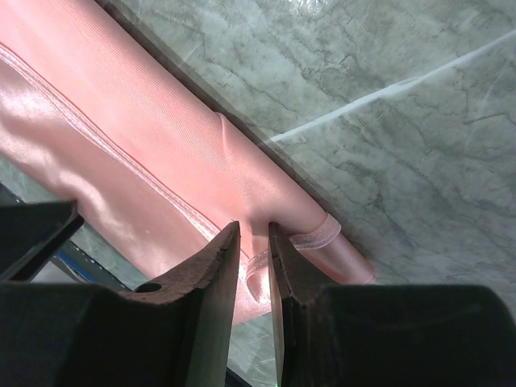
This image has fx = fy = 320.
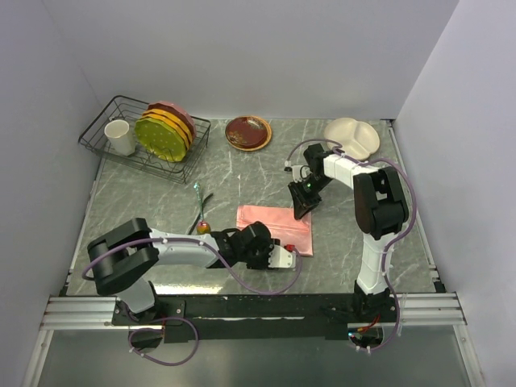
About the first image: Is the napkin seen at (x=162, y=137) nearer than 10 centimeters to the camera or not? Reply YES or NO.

NO

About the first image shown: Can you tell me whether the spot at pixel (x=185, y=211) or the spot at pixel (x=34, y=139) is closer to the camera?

The spot at pixel (x=185, y=211)

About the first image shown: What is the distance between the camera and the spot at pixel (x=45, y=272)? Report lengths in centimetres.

48.3 centimeters

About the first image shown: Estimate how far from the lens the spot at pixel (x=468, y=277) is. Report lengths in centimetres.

11.8 centimeters

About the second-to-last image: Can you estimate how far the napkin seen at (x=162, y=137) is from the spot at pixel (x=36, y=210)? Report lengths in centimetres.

13.3 centimeters

